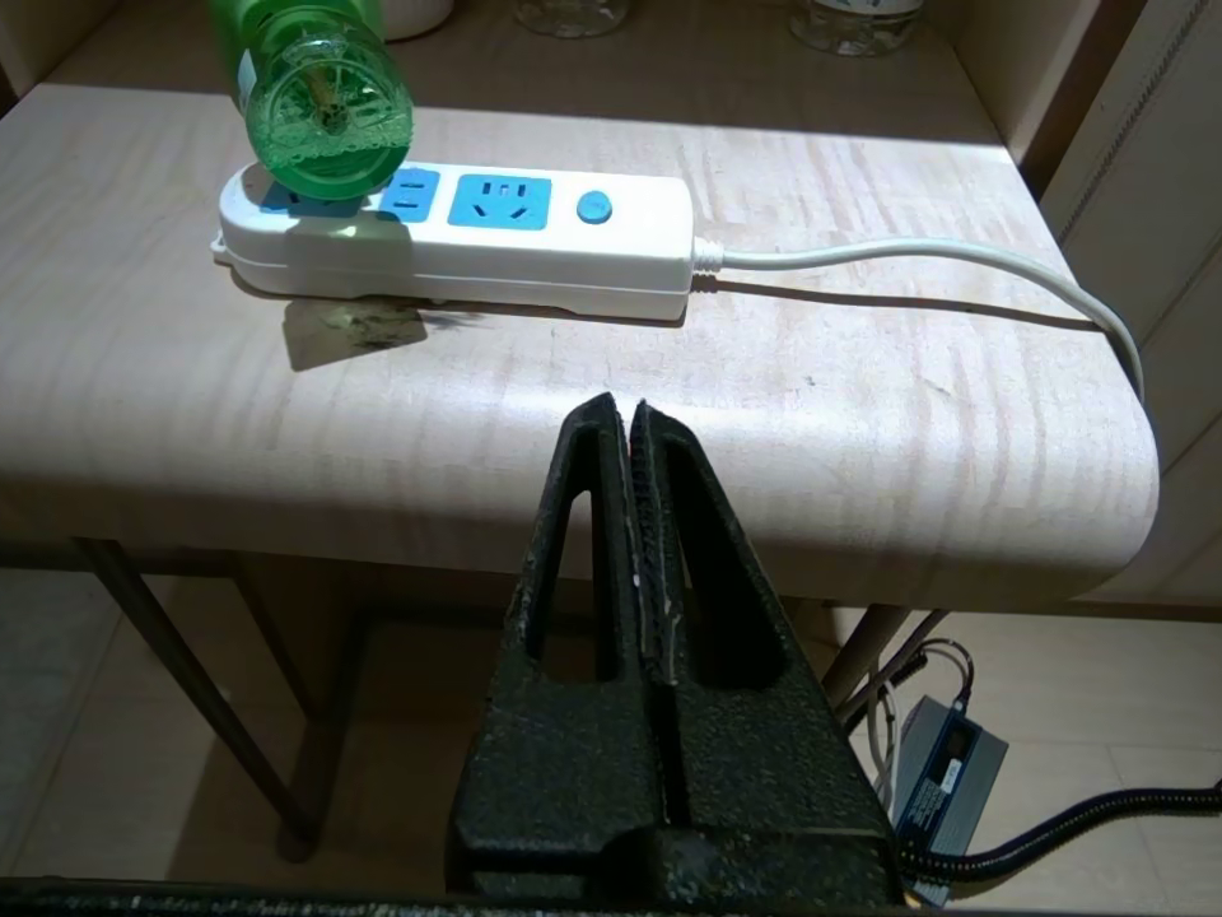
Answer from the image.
[request] Check whether the width of the power strip seen at (x=531, y=237) is under 8 cm. (Y/N)
[reply] Y
[request] Quick question, how long is the power strip seen at (x=531, y=237)? In centimetres, please.
[reply] approximately 17.0 cm
[request] Give me the range from the camera to the power strip seen at (x=531, y=237). In centimetres, please.
[reply] approximately 28.9 cm
